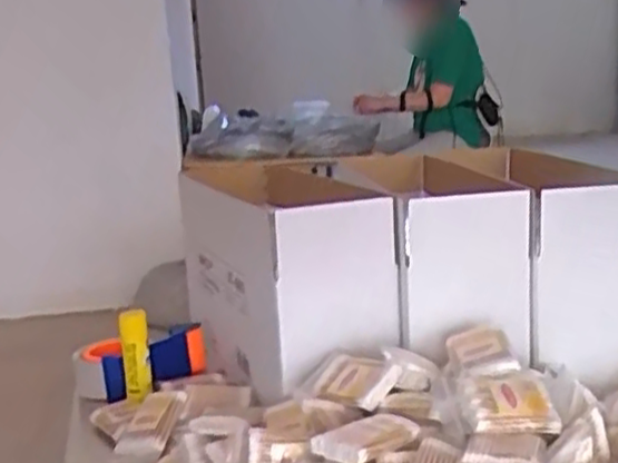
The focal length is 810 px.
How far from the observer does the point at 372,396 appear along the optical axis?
702 millimetres

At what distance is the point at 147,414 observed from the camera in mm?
848

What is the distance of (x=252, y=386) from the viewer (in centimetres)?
89.0

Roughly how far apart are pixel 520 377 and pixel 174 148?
7.290 feet

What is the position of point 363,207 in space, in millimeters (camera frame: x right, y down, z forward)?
(54, -24, 798)

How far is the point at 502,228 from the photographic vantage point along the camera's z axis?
81.4 cm

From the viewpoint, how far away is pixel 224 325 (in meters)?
0.985

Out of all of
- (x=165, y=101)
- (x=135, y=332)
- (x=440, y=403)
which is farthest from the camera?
(x=165, y=101)

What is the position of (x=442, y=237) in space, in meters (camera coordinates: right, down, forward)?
(0.142, 0.007, 0.856)

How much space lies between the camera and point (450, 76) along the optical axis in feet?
8.707

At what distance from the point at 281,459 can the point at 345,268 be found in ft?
0.756

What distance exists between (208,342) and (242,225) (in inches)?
10.56

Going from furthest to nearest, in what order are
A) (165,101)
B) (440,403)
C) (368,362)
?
(165,101) → (368,362) → (440,403)

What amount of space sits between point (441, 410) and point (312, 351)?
251 mm

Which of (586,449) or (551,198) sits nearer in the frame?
(586,449)

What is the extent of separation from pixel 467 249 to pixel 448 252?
2.6cm

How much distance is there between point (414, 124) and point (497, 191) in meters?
2.189

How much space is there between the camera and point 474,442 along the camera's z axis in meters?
0.621

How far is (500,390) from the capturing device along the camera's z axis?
0.669 m

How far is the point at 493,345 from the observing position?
2.414ft

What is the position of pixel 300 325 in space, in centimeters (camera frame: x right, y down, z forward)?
(-1.0, 10.4, 89.1)

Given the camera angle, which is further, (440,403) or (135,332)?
(135,332)
